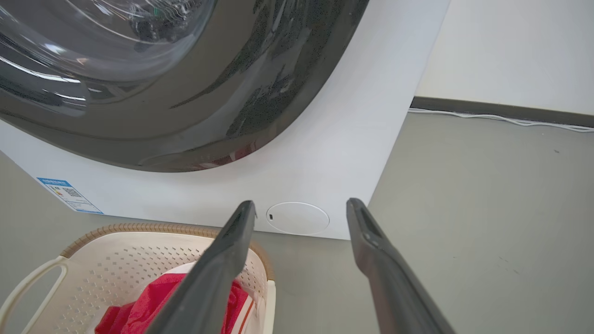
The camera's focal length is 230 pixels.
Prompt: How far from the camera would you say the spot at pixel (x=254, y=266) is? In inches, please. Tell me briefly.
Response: Close to 12.6 inches.

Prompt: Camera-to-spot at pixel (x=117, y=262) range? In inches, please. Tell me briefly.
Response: It's 14.0 inches away.

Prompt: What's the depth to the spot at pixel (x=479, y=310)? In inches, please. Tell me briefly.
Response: Roughly 15.1 inches.

